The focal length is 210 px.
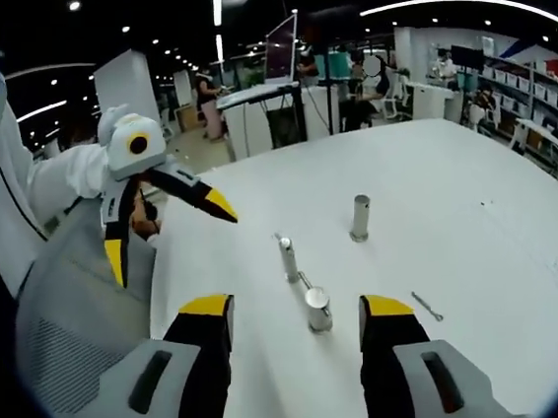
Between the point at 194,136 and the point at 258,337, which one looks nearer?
the point at 258,337

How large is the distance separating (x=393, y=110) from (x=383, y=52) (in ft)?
11.289

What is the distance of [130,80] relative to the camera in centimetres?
271.9

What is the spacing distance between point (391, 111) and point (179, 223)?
2444mm

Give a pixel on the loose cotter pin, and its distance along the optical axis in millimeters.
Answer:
[427, 306], 171 millimeters

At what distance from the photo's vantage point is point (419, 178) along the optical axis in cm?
36.3

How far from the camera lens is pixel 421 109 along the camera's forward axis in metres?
2.331

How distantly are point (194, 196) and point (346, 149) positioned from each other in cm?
43.0

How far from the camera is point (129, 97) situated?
9.023 ft

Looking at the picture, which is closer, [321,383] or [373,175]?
[321,383]

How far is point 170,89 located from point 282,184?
5348mm

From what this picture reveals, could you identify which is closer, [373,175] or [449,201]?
[449,201]

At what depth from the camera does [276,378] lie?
15.2cm

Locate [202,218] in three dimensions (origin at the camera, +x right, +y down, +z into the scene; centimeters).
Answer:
(-14.7, 1.8, 38.5)

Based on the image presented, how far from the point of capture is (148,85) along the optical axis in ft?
11.138

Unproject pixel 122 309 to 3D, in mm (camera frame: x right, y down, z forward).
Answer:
(-238, 153, 225)

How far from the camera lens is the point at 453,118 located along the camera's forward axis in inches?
91.72

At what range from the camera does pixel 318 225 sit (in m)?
0.315
